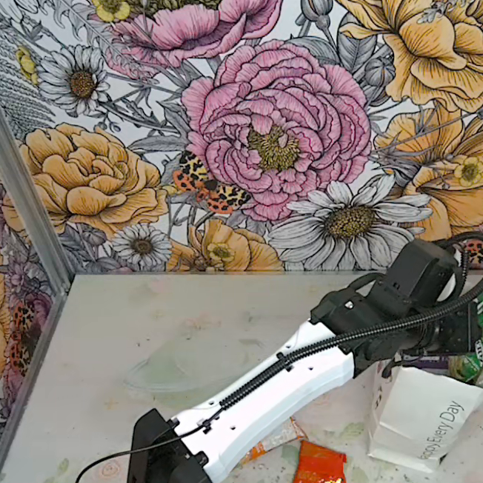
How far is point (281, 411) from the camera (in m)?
0.540
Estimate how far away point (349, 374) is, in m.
0.569
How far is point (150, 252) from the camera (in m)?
1.219
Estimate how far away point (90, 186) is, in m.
1.088
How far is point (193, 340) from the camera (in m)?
1.114
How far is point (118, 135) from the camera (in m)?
1.012
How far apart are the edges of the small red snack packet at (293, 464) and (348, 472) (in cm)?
9.2
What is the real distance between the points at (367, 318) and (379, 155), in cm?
57.0
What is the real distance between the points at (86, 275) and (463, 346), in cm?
91.3
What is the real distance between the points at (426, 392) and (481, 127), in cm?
53.6
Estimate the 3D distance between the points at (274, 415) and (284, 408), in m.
0.012
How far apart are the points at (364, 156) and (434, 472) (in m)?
0.580
